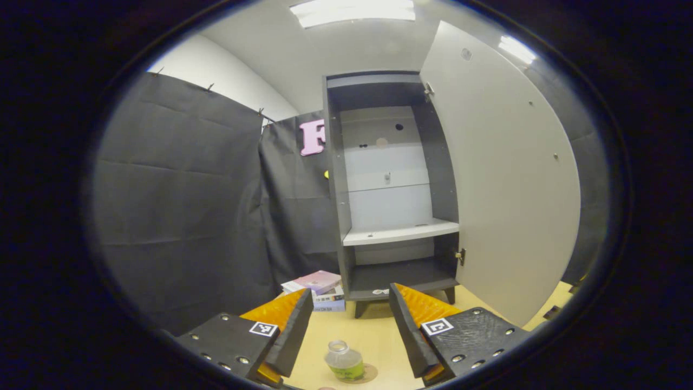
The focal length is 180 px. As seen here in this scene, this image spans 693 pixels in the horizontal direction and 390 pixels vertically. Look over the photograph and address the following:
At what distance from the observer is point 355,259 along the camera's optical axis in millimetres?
734

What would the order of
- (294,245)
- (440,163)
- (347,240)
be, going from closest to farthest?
(347,240) → (440,163) → (294,245)

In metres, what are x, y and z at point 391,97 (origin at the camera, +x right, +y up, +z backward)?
(0.208, 0.523, -0.654)

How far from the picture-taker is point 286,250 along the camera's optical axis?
3.523ft

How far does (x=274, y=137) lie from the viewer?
1301 mm

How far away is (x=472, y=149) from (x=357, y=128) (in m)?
0.589

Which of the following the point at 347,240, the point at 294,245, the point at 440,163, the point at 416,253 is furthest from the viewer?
the point at 294,245

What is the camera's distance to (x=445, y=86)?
35.2 cm

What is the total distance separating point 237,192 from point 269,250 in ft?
1.658

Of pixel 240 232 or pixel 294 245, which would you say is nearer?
pixel 240 232

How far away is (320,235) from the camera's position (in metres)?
1.064

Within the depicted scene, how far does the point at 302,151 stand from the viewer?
1.249 metres

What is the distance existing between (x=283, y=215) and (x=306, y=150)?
57.6 centimetres

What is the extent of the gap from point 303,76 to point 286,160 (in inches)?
76.34

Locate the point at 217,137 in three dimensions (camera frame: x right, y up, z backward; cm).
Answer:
(-85.6, 45.6, -85.9)

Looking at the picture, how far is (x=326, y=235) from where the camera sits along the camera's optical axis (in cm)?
106.0

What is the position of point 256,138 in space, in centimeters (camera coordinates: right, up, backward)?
(-74.8, 55.4, -123.4)

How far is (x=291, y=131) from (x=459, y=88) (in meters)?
1.294

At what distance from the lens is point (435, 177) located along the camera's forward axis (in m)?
0.652

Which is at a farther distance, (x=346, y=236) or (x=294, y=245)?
(x=294, y=245)

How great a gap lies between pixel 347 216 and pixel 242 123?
120.0cm

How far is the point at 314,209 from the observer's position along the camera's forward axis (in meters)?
1.108

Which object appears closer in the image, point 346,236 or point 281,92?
point 346,236
